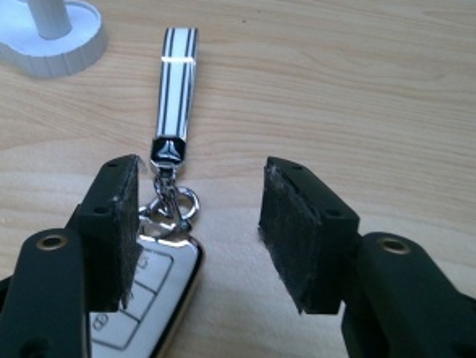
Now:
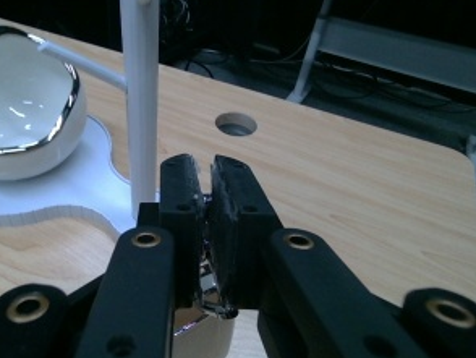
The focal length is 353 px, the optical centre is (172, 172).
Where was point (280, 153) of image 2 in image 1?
out of view
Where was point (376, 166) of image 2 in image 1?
out of view
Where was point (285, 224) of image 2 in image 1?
[249, 15]
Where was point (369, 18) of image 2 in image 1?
out of view
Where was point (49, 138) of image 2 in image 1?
out of view
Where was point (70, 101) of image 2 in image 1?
out of view
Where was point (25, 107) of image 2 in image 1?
out of view
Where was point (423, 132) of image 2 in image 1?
out of view
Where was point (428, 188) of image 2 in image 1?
out of view
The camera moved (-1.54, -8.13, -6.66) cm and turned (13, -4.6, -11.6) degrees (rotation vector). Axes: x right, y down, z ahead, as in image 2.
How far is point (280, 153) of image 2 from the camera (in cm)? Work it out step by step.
Match in image 1: out of view, so can't triangulate
Estimated depth ≈ 38.2 cm
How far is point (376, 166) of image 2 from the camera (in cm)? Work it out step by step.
Match in image 1: out of view, so can't triangulate
Estimated depth ≈ 37.0 cm
